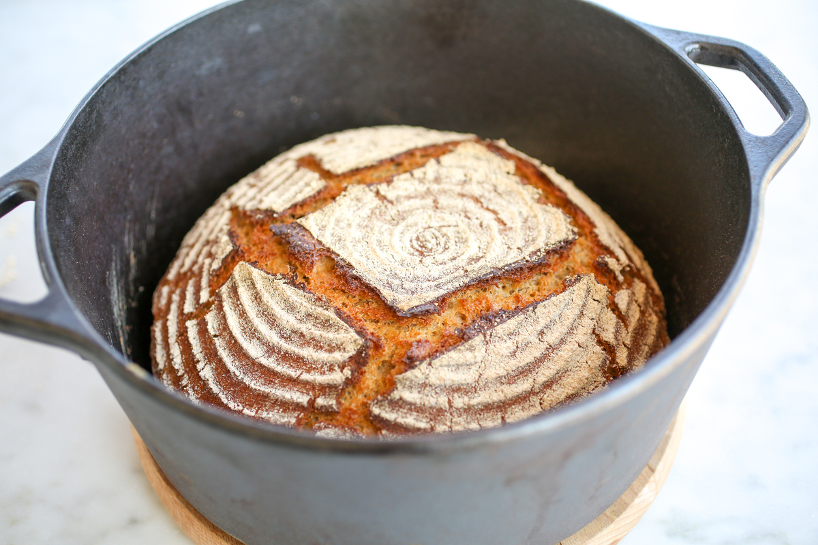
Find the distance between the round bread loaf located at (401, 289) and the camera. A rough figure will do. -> 13 inches.
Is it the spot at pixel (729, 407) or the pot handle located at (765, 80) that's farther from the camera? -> It would be the spot at pixel (729, 407).
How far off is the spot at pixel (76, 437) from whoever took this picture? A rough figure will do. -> The depth is 15 inches.
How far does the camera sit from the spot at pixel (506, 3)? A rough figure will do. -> Around 16 inches.
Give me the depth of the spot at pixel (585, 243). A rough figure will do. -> The depth is 14 inches.
